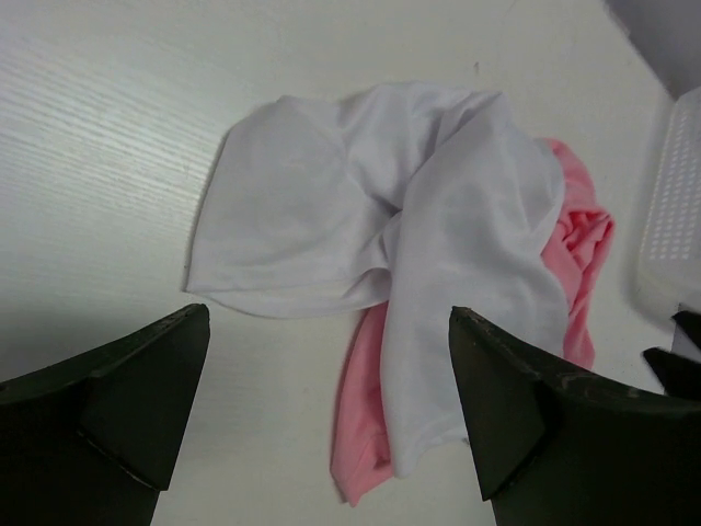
How much space is there between your fingertips and the cloth @ (x=575, y=252)? Use a full sentence. The Euclidean distance from the gripper fingertips to the cloth @ (x=575, y=252) is 0.282m.
